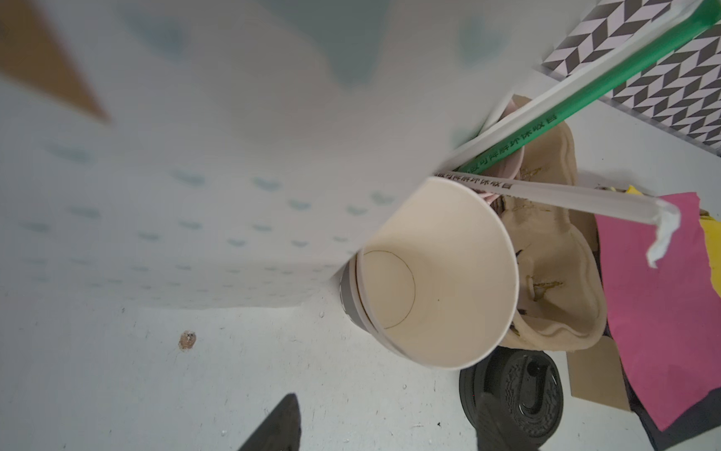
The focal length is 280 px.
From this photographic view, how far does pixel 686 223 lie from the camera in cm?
31.6

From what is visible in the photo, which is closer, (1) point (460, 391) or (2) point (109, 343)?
(2) point (109, 343)

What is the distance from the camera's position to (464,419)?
0.240 meters

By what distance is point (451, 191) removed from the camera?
0.165 m

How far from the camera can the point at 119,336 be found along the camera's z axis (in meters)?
0.201

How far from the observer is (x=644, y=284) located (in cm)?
27.9

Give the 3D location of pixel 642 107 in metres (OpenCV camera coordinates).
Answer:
(0.488, -0.193, 0.462)

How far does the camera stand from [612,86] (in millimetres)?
147

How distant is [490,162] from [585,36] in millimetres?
346

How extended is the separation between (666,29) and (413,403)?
277 mm

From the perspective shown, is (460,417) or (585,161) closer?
(460,417)

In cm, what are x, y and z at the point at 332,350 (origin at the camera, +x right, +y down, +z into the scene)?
(-2.3, 10.0, 23.1)

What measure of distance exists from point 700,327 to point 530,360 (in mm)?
244

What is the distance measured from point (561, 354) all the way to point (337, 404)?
10.04 inches

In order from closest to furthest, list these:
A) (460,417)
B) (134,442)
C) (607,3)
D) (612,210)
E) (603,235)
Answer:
(612,210)
(134,442)
(460,417)
(603,235)
(607,3)

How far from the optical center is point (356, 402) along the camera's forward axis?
0.732 feet

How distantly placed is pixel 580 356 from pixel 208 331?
1.199 feet

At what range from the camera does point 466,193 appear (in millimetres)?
162

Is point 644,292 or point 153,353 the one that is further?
point 644,292

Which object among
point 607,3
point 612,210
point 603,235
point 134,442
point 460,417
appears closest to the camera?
point 612,210

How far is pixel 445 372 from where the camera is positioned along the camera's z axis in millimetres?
250

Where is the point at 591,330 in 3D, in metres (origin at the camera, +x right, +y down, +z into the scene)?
(0.190, 0.080, 0.208)

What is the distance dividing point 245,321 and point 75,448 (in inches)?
4.51
